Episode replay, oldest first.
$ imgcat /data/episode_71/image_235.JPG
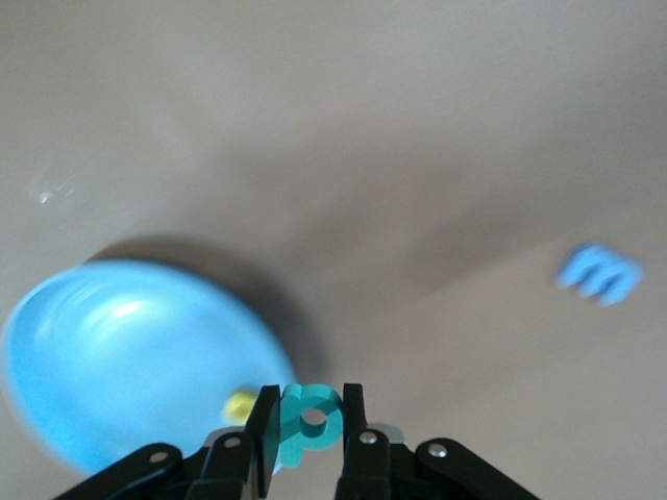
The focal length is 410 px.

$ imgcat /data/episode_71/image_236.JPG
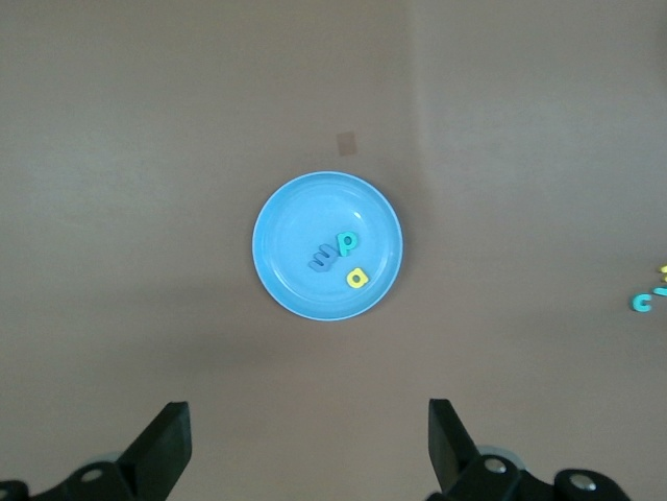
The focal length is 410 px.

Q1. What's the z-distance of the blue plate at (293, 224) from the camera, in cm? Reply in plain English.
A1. The depth is 54.8 cm.

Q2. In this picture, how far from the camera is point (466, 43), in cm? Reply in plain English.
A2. Close to 52.2 cm.

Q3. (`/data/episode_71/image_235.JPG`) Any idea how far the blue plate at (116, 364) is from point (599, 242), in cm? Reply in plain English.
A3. I'd say 31.3 cm.

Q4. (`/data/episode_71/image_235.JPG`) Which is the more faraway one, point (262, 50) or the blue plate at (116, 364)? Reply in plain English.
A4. The blue plate at (116, 364).

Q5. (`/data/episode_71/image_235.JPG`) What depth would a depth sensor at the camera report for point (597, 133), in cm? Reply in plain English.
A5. Somewhere near 19.8 cm.

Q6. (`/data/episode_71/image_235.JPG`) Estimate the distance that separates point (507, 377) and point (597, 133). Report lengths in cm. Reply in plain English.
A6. Close to 15.2 cm.

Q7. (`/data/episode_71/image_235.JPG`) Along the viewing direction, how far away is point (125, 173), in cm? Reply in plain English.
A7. Around 23.0 cm.

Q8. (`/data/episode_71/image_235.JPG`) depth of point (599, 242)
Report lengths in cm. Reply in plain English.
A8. That's 21.8 cm.

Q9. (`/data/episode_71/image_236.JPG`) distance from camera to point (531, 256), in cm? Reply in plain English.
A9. That's 55.0 cm.

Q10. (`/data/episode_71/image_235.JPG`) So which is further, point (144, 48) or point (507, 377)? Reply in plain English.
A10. It would be point (507, 377).

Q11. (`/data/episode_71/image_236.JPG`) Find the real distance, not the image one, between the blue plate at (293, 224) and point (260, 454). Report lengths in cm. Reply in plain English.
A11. I'd say 34.4 cm.

